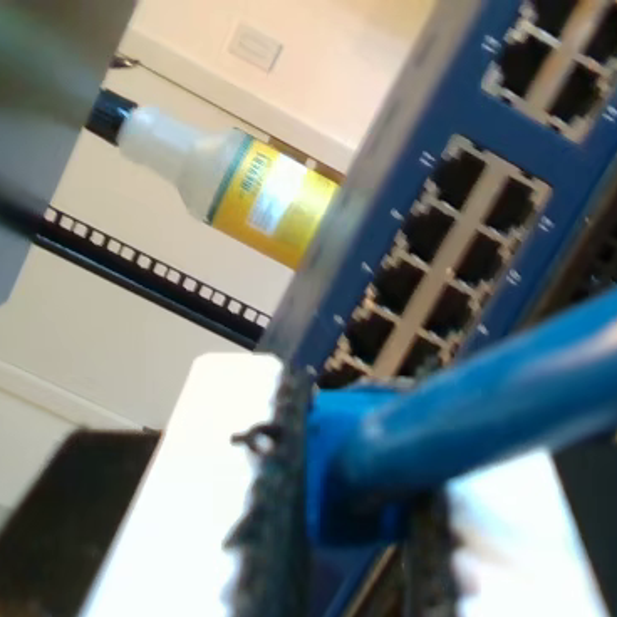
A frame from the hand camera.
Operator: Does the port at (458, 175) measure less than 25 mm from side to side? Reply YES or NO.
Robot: YES
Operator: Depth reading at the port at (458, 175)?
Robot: It's roughly 254 mm from the lens.
